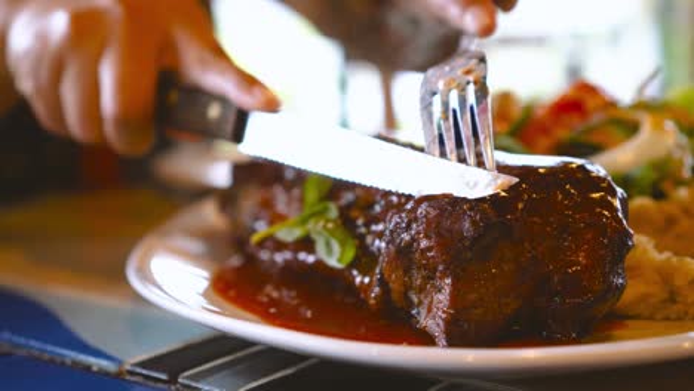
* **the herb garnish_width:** 1.2 in
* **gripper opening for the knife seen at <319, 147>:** 0.8 in
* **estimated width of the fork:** 1.0 in
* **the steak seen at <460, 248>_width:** 2.8 in
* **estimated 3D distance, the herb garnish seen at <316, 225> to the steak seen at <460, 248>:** 4.6 in
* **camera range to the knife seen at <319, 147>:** 20.3 in
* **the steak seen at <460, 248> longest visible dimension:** 5.7 in
